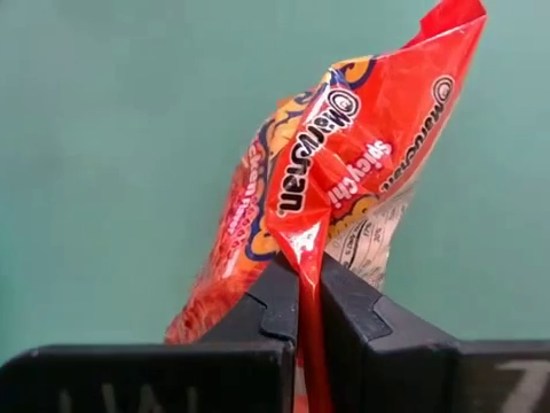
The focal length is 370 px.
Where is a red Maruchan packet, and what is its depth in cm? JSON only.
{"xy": [334, 161], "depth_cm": 10.2}
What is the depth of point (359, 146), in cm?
10.3
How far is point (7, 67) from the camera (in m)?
0.303
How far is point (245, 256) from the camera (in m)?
0.104
